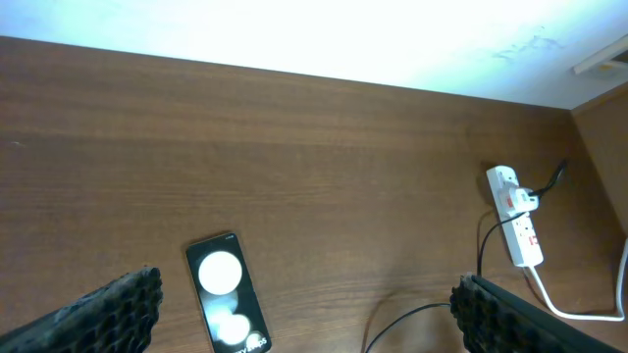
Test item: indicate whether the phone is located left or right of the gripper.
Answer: left
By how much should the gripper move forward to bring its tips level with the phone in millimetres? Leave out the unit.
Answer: 248
